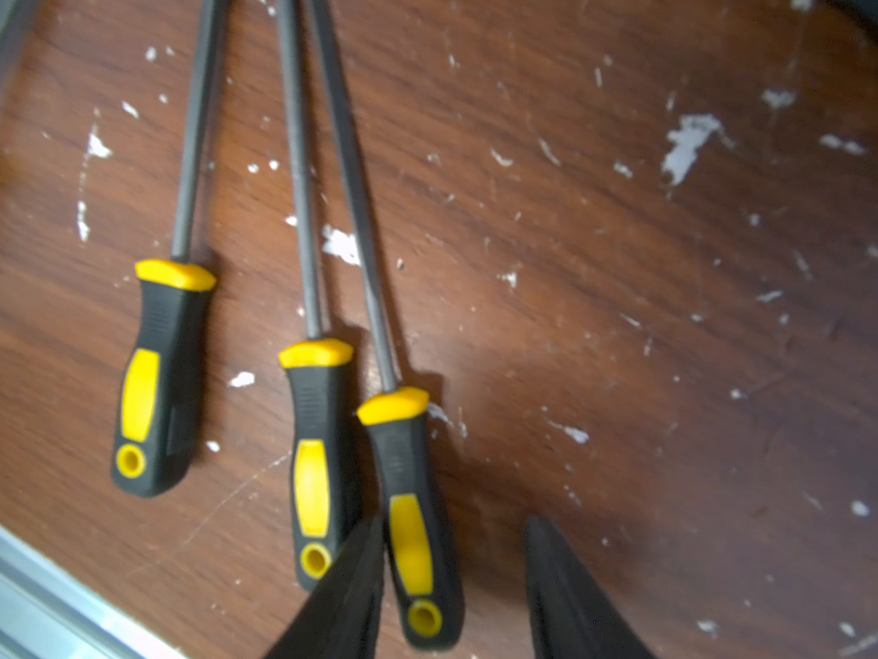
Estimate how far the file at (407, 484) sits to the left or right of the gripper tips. 0.010 metres left.
